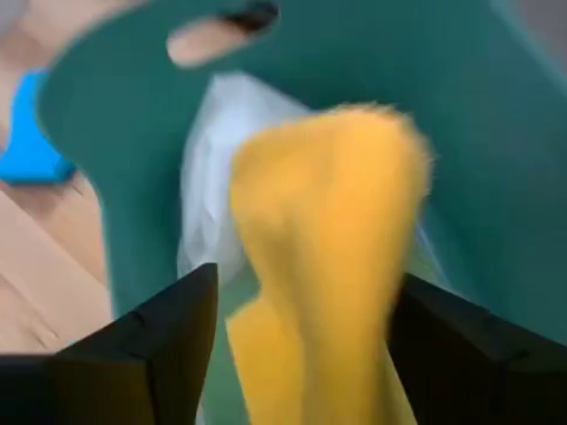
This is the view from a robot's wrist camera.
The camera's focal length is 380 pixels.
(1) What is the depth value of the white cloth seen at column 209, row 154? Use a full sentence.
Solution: The range from the camera to the white cloth seen at column 209, row 154 is 184 mm.
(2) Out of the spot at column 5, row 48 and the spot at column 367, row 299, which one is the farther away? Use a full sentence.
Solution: Seen from the camera, of the spot at column 5, row 48 and the spot at column 367, row 299 the further one is the spot at column 5, row 48.
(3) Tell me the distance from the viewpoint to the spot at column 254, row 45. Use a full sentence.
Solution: From where the picture was taken, the spot at column 254, row 45 is about 207 mm away.
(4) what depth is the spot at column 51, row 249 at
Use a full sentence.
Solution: The depth of the spot at column 51, row 249 is 278 mm.
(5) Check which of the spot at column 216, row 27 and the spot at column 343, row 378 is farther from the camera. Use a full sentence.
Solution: Of the spot at column 216, row 27 and the spot at column 343, row 378, the one sitting further away is the spot at column 216, row 27.
